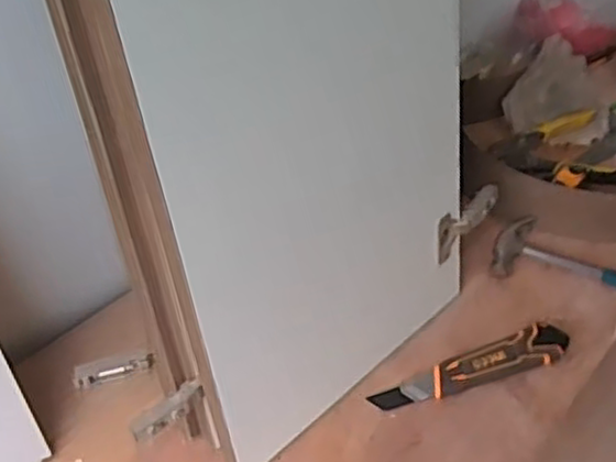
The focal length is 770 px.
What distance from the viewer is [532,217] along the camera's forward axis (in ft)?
3.207

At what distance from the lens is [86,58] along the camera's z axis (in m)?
0.517

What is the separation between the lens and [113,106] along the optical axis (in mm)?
543

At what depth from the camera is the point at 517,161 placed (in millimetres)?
1036

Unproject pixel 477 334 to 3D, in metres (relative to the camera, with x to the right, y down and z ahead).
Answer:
(0.194, 0.118, 0.880)

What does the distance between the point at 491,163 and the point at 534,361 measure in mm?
256

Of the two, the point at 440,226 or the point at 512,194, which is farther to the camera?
the point at 512,194

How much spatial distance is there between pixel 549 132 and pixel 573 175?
145 mm

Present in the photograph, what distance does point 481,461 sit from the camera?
2.520ft

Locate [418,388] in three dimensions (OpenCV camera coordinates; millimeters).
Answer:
(116, 166, 813)

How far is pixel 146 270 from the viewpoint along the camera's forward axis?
62.4 cm

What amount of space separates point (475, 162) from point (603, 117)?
0.299 m

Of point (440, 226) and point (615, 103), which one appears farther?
point (615, 103)

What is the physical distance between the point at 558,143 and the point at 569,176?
0.486ft

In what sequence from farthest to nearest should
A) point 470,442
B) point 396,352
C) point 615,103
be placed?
1. point 615,103
2. point 396,352
3. point 470,442

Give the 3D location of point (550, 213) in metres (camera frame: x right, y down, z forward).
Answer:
(0.305, -0.021, 0.970)

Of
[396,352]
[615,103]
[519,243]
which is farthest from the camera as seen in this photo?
[615,103]

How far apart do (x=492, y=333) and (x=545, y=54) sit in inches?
18.27

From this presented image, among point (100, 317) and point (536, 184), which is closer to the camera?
point (100, 317)

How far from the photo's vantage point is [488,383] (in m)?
0.815

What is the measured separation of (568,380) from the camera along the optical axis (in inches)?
32.88

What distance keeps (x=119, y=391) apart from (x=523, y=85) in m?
0.702

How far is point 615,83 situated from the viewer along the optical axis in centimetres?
120.8
